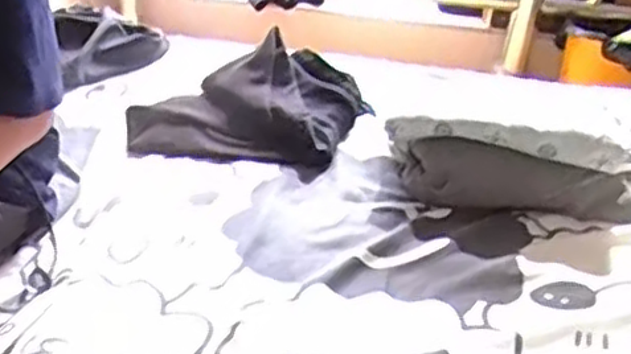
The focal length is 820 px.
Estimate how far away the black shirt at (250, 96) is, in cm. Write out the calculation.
Edge pixels: (131, 156), (317, 54)
Actual size ≈ 31.6 cm
Size in the image = √((317 - 131)² + (156 - 54)²) = 212 px
Depth = focal length · actual size / size in the image = 820 · 31.6 / 212 = 122.2 cm
